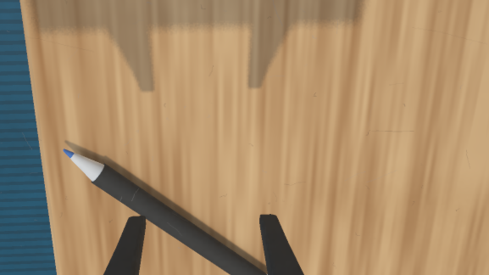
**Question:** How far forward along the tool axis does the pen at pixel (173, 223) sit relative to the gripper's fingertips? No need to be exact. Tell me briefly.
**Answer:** It's 5cm.

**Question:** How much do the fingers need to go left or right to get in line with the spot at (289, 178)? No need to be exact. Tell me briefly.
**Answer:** 4cm to the right or so.

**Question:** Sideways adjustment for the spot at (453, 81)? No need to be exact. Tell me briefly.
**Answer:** Maybe 10cm to the right.

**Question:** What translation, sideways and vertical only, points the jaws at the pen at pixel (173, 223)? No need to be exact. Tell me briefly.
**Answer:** 1cm to the left and 4cm down.

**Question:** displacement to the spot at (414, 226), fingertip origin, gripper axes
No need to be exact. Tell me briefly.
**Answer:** Looks like 10cm to the right, 5cm down and 7cm forward.

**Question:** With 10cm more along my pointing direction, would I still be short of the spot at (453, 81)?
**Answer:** No.

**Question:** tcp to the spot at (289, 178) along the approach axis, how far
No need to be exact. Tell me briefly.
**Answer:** 6cm forward.

